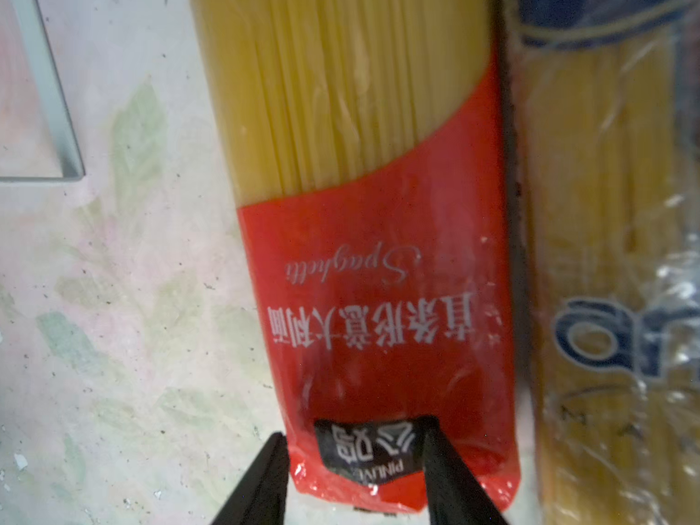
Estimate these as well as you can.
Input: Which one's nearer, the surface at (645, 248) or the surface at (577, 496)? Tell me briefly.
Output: The surface at (645, 248), I think.
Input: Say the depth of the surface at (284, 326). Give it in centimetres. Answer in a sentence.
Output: It's roughly 9.0 cm from the lens.
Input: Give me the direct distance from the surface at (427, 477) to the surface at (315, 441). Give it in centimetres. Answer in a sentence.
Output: They're about 3.4 cm apart.
